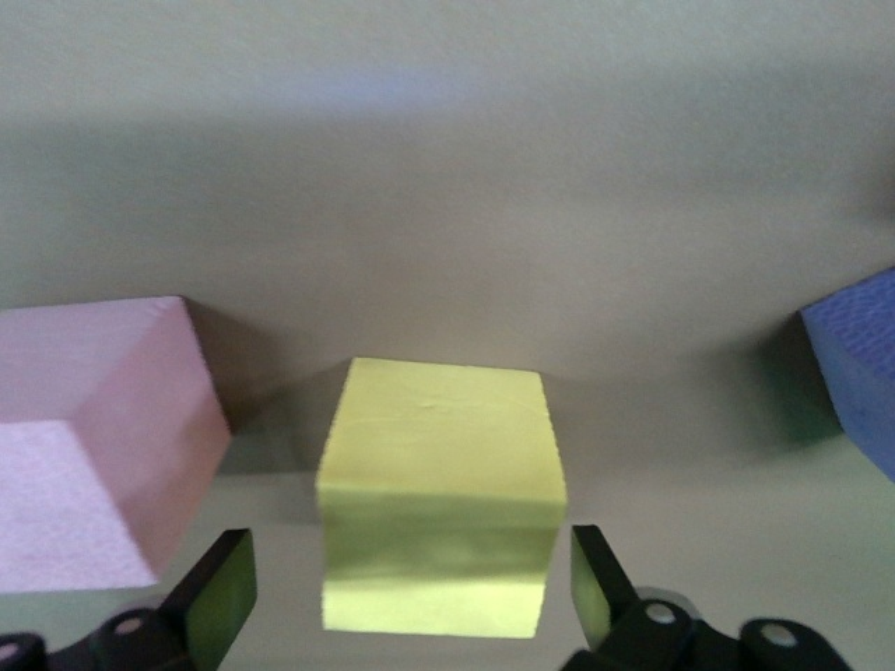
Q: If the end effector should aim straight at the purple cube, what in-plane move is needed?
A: right by 4.9 inches, up by 2.1 inches
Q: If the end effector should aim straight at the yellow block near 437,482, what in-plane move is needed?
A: right by 0.3 inches, up by 1.1 inches
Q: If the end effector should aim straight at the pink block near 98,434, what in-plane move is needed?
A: left by 2.9 inches, up by 1.6 inches
